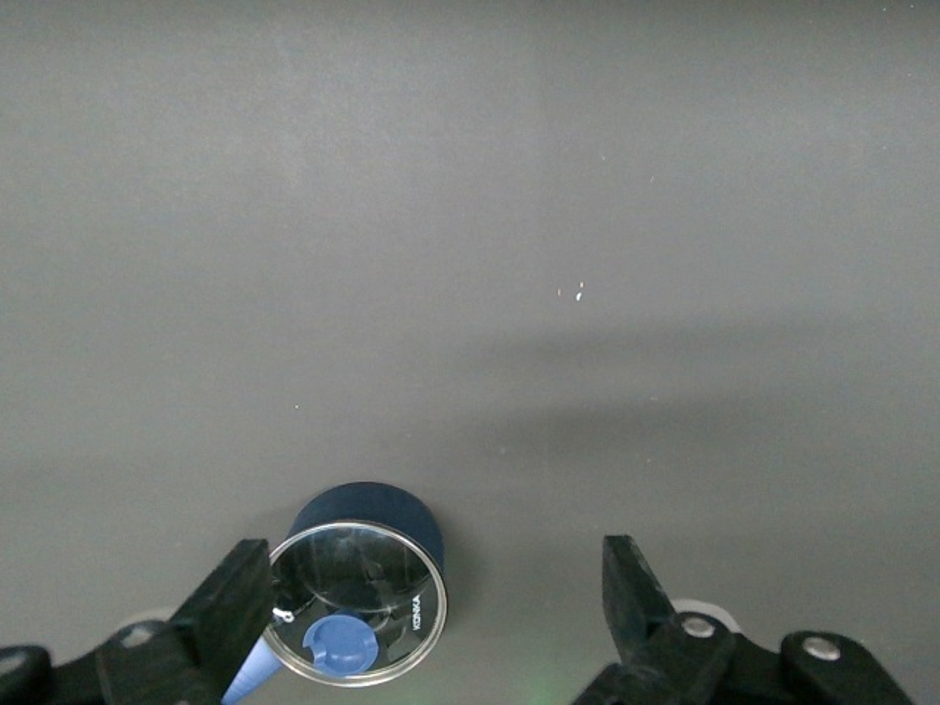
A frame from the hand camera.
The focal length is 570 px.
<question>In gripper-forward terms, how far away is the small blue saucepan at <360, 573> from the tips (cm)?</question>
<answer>roughly 35.3 cm</answer>
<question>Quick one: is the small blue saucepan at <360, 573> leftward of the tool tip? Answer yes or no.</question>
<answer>yes</answer>
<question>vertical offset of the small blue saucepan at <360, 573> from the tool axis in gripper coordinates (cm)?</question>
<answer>17.0 cm down</answer>
